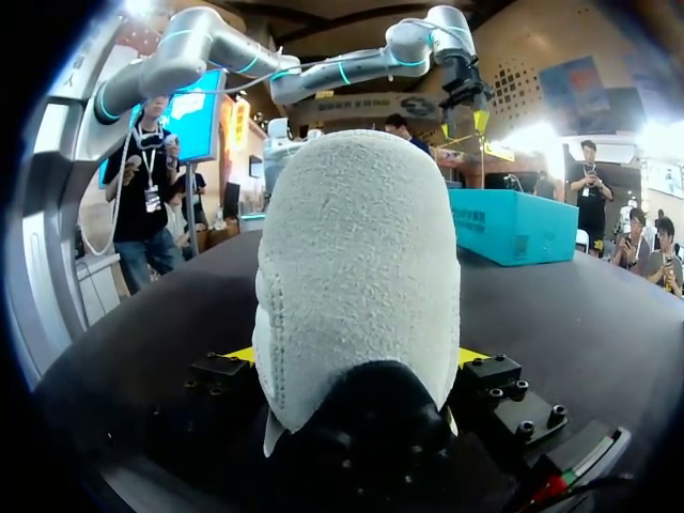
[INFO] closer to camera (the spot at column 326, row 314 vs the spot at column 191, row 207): the spot at column 326, row 314
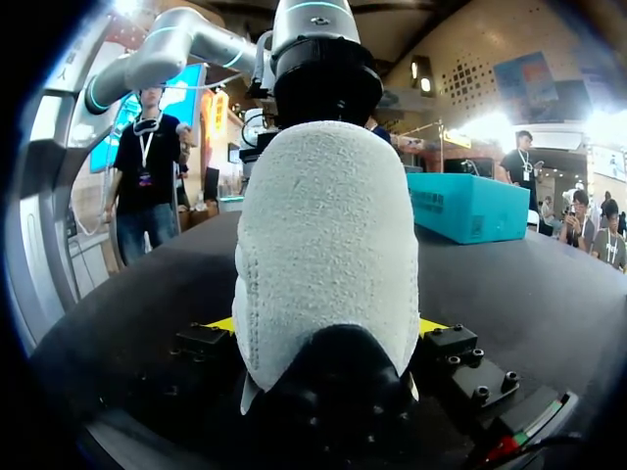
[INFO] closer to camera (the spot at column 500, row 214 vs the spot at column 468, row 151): the spot at column 500, row 214
